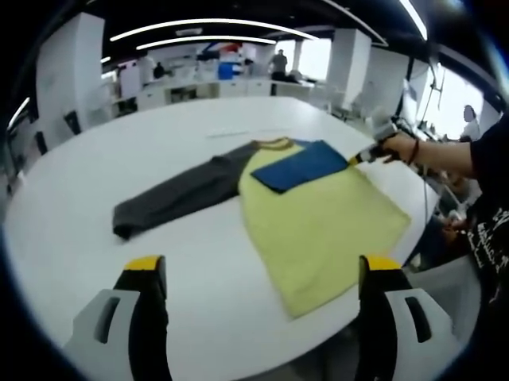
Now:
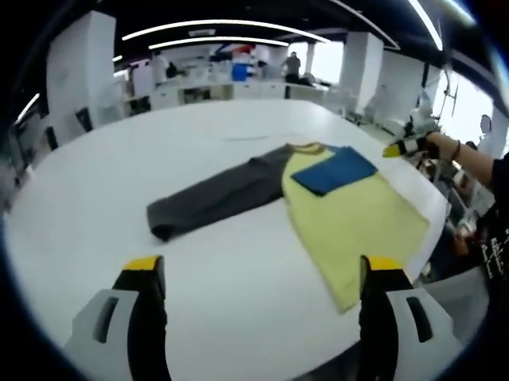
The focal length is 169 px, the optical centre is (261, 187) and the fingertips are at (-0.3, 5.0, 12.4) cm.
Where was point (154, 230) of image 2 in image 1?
[116, 229]
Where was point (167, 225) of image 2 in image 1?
[128, 224]
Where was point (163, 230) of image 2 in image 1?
[124, 229]
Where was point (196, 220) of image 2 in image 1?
[154, 219]
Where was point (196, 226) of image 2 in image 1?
[155, 225]
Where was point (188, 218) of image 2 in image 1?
[146, 217]
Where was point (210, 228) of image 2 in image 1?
[167, 226]
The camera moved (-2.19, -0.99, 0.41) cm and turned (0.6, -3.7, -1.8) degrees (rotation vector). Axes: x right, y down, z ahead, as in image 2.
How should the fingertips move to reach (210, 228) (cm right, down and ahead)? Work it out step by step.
Same point in image 1: (167, 226)
Lens distortion: too large to triangulate
Depth ≈ 26.5 cm
Right of the camera ≈ -8.4 cm
Down from the camera ≈ 6.8 cm
From the fingertips = (right, down, depth) − fingertips = (-8.4, 6.8, 26.5) − (-0.3, 5.0, 12.4) = (-8.1, 1.8, 14.1) cm
Would the fingertips close on that exact spot? no
